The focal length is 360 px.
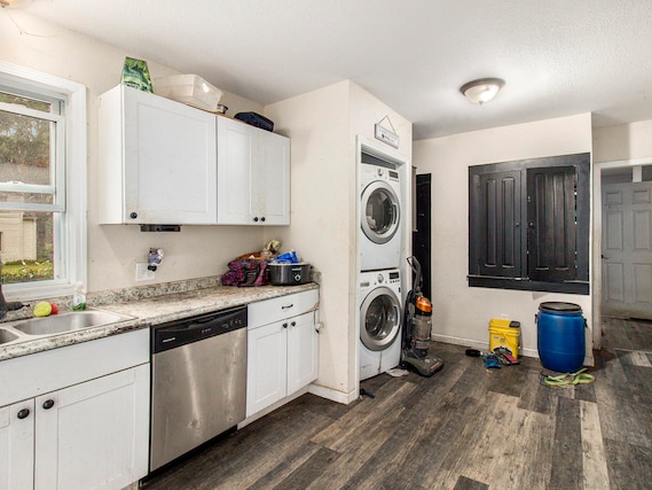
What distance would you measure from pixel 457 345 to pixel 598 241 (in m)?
1.94

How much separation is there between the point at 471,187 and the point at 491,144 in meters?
0.51

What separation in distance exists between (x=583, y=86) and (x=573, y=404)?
2.49 metres

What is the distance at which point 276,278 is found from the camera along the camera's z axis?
275 centimetres

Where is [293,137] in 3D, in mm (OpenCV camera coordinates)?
(-277, -935, 3102)

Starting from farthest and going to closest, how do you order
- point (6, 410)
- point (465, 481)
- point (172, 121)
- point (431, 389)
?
point (431, 389) > point (172, 121) > point (465, 481) > point (6, 410)

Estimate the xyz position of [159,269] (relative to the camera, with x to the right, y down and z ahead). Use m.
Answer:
(-1.16, 0.17, 2.51)

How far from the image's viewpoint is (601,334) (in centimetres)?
399

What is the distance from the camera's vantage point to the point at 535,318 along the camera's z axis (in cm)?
368

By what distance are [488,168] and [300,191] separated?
88.9 inches

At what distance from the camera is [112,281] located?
7.41ft

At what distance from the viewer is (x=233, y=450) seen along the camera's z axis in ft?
7.09

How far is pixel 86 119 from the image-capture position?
2135 millimetres

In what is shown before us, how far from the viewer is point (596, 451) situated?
212 cm

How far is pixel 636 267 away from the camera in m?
5.30

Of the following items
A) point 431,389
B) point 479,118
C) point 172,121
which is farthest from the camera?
point 479,118

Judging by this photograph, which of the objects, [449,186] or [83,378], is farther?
[449,186]

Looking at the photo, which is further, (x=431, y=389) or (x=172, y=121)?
(x=431, y=389)

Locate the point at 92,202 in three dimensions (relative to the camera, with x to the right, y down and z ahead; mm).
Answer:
(-1415, -257, 2176)

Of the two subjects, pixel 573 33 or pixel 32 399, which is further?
pixel 573 33

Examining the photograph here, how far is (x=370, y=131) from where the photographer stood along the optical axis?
120 inches

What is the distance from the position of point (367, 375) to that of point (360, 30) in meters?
2.65

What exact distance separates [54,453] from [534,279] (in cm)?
402
